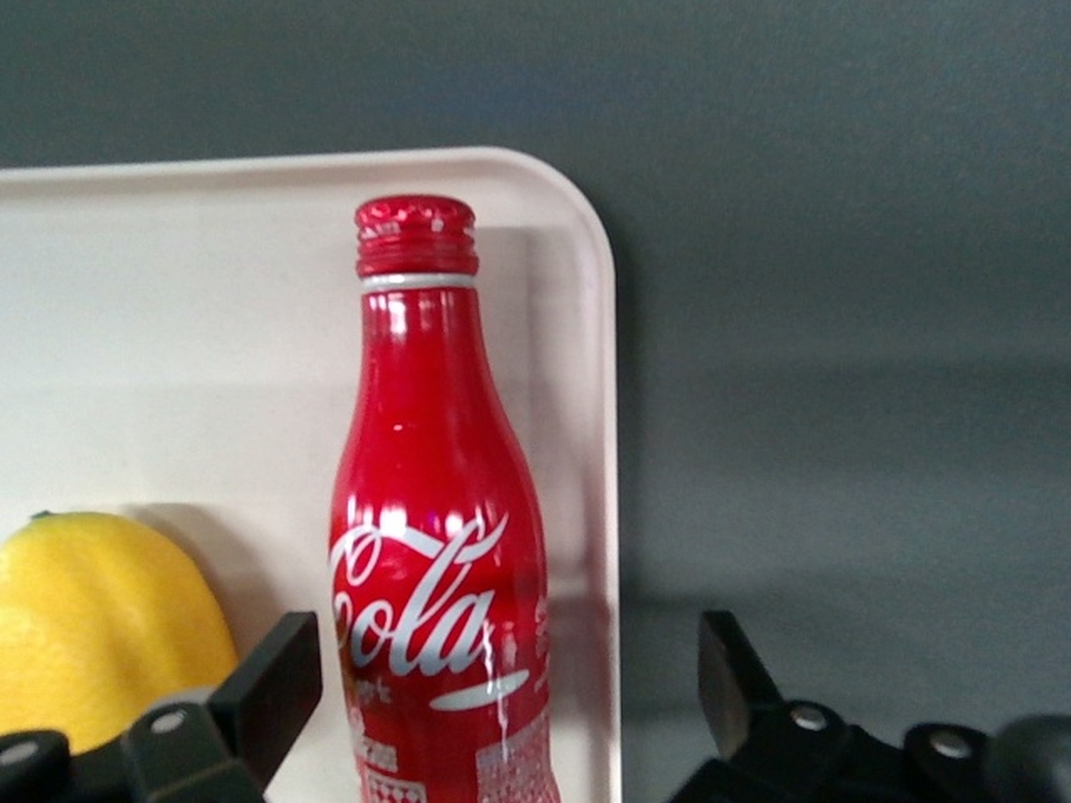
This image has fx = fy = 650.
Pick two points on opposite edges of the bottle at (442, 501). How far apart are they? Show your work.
Physical size ≈ 4.7 cm
Edge pixels: (332, 507), (536, 496)
Size in pixels = √((536 - 332)² + (507 - 496)²) = 204 px
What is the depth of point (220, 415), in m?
0.192
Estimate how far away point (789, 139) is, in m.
0.177
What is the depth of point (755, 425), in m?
0.184
